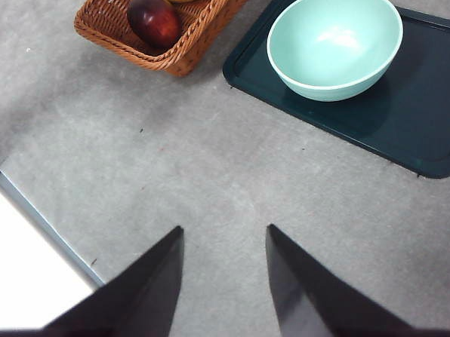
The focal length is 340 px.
- To spot the teal bowl located at (x=334, y=42) near the end of an edge-to-edge sweep of the photo, should the sweep begin at the left or right edge?
= left
- In the camera view, which side of the red fruit located at (x=152, y=16), left or right, faces toward the gripper?
= right
